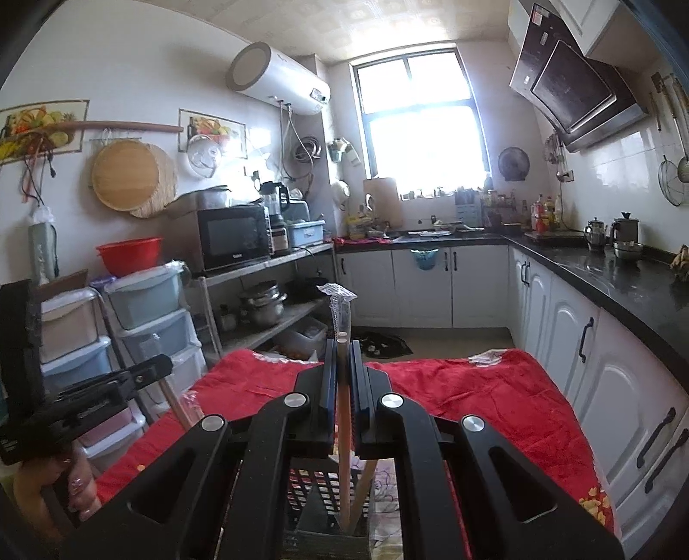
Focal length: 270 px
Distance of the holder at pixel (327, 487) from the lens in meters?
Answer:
0.21 metres
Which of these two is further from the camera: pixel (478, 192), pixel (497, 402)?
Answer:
pixel (478, 192)
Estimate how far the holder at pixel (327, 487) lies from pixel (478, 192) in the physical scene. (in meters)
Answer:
2.28 metres
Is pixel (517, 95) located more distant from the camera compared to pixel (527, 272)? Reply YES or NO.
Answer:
YES
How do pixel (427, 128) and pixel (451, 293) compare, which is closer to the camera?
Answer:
pixel (451, 293)
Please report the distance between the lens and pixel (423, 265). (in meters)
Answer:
1.70 metres
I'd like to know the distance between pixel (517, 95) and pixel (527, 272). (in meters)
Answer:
1.78 metres
